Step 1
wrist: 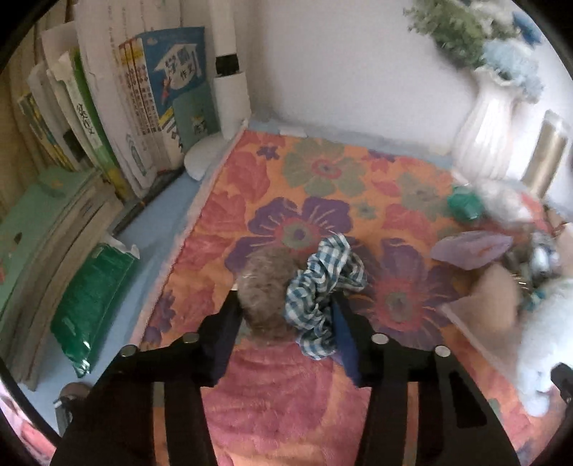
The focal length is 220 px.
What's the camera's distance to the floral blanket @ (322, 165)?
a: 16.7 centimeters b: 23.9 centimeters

b

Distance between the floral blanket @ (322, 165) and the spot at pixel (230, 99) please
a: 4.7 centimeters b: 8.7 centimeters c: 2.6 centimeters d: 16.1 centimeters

d

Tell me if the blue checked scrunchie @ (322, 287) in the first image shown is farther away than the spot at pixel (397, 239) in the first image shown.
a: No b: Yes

a

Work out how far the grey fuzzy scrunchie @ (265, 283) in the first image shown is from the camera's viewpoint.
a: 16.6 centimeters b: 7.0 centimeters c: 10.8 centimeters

c

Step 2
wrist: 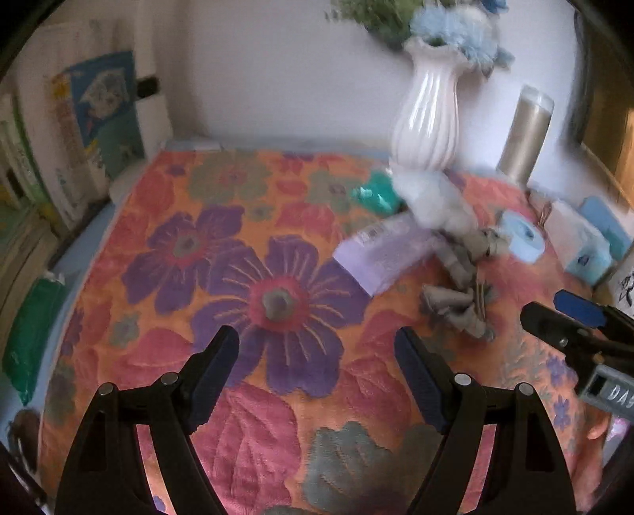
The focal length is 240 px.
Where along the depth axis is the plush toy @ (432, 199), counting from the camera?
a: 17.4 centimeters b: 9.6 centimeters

a

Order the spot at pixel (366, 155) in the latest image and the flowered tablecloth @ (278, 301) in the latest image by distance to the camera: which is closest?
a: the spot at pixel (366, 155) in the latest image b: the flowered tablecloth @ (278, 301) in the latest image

b

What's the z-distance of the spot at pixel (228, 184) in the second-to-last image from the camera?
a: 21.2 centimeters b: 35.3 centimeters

a

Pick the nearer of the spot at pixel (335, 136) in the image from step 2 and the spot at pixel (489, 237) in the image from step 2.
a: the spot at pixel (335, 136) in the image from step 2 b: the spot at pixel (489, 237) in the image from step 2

b

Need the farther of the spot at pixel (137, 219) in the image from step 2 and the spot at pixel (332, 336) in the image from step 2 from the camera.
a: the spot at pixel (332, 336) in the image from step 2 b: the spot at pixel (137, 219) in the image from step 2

b

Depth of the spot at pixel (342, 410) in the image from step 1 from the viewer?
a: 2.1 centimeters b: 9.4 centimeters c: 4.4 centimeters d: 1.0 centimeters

b

